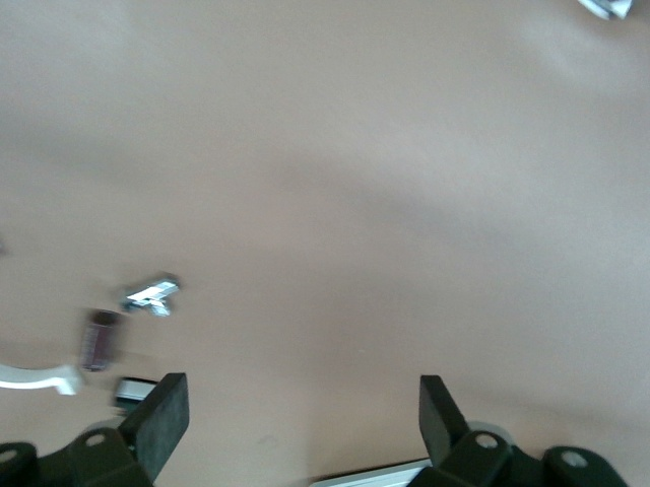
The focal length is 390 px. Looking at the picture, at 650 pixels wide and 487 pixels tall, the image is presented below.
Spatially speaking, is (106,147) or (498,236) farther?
(498,236)

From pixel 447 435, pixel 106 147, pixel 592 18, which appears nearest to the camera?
pixel 447 435

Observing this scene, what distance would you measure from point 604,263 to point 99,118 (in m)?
0.65

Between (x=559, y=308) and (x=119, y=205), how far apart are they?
1.926ft

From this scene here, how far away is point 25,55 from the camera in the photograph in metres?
0.34

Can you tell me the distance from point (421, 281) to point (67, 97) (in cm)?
42.5

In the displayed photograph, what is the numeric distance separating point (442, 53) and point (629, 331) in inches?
20.90

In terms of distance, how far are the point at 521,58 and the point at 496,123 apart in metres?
0.07

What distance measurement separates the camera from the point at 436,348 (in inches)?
21.43

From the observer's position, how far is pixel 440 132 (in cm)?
43.6

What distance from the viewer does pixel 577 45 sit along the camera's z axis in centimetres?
43.3

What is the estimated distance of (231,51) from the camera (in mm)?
368

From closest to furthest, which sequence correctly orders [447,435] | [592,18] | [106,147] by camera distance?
[447,435], [106,147], [592,18]

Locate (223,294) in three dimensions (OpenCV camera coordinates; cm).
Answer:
(-12.0, 5.4, 45.2)

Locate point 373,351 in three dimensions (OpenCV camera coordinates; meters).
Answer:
(0.060, 0.138, 0.523)

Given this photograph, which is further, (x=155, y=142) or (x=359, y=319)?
(x=359, y=319)

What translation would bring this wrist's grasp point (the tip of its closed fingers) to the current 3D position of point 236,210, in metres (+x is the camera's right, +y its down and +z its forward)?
(-0.088, -0.102, 0.257)

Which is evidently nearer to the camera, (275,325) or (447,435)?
(447,435)

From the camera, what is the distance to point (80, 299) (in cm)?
42.0

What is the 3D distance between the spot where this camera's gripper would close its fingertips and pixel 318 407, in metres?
0.40

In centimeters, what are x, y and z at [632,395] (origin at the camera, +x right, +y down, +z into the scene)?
(52.3, 25.4, 67.2)

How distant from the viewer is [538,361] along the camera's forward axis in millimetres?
596

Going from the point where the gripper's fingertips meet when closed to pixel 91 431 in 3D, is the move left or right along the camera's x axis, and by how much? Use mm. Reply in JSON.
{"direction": "left", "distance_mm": 54}

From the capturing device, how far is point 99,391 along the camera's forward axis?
1.515 ft

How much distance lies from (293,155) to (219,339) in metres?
0.23

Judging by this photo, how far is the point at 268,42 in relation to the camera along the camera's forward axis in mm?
372

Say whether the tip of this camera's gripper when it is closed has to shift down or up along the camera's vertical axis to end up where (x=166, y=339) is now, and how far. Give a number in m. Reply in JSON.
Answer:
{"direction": "down", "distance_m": 0.044}
